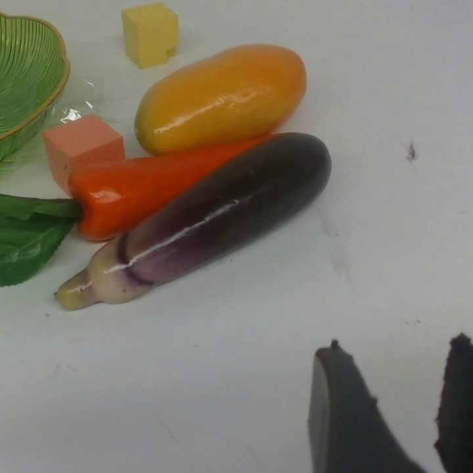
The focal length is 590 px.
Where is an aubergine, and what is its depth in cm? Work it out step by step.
Location: (259, 189)
Edge pixels: (65, 309), (326, 147)
Size in pixels = √((326 - 65)² + (309 - 147)²) = 307 px
True size ≈ 16.4 cm
Depth = focal length · true size / size in pixels = 590 · 16.4 / 307 = 31.5 cm
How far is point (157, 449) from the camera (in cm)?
23.5
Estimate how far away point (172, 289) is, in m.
0.298
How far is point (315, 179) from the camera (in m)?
0.315
